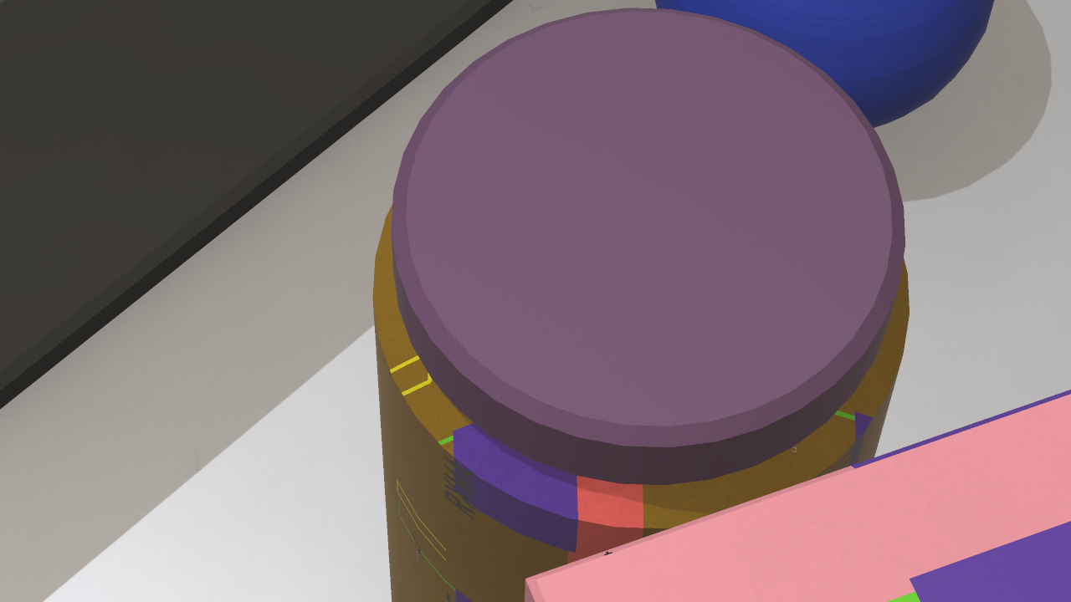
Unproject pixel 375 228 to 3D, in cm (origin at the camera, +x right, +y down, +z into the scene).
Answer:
(-3.1, -1.4, 54.5)

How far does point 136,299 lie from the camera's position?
533mm

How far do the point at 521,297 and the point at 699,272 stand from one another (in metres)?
0.024

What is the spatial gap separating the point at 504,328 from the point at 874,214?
2.06 inches

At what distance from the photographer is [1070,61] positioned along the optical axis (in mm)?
568

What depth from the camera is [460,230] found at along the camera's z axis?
14.59 inches

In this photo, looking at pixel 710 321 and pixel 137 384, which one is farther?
pixel 137 384

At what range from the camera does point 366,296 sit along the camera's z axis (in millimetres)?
537

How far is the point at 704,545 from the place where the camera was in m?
0.278

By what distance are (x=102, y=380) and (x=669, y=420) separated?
0.645 feet

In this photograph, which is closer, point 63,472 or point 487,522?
point 487,522

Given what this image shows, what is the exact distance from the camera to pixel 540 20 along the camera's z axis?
22.45 inches

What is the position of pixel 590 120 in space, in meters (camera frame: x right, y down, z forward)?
(0.007, -0.024, 0.380)

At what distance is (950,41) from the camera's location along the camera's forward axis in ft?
1.700

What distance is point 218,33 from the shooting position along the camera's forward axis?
0.555 metres

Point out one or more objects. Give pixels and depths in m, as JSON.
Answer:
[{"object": "jar", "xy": [626, 296], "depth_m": 0.366}]

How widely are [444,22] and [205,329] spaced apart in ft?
0.260

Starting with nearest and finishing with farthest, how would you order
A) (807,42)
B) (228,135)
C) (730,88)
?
(730,88) < (807,42) < (228,135)
